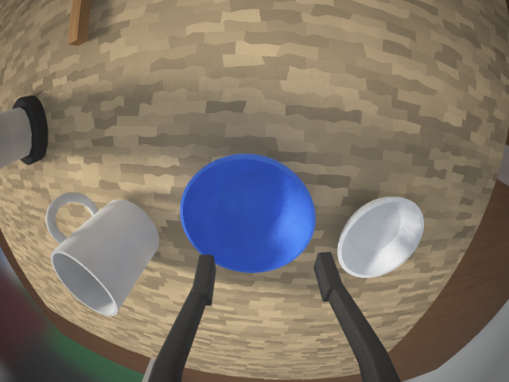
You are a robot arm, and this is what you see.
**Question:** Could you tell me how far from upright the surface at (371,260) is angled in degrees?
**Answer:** 36

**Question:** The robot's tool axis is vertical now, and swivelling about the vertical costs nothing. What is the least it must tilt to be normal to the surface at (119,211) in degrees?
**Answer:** 90

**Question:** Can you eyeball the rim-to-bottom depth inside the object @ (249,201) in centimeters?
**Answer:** 3.2

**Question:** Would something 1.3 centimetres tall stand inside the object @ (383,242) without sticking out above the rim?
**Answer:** Yes.

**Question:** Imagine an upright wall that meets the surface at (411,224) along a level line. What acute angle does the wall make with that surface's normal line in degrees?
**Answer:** 58

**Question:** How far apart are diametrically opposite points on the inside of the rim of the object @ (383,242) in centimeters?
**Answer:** 8.0

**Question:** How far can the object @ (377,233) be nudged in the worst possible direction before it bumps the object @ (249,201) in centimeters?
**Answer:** 2.9

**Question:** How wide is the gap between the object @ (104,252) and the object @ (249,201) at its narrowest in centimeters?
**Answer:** 5.7

